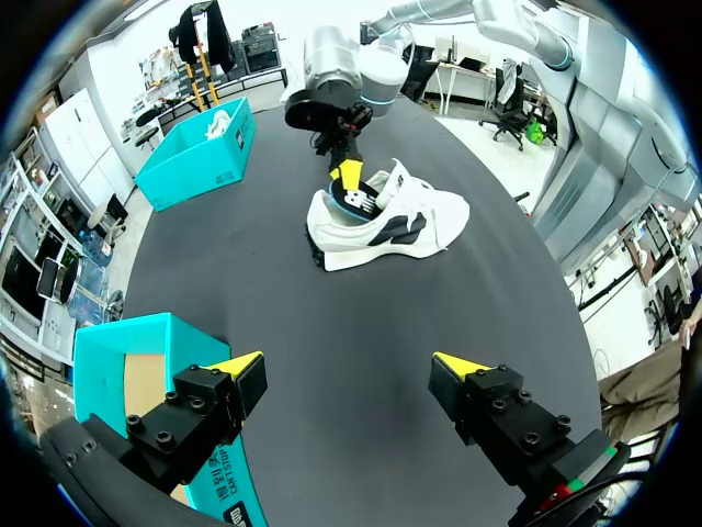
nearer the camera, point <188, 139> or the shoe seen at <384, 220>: the shoe seen at <384, 220>
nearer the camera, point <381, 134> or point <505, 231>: point <505, 231>
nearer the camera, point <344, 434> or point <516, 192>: point <344, 434>
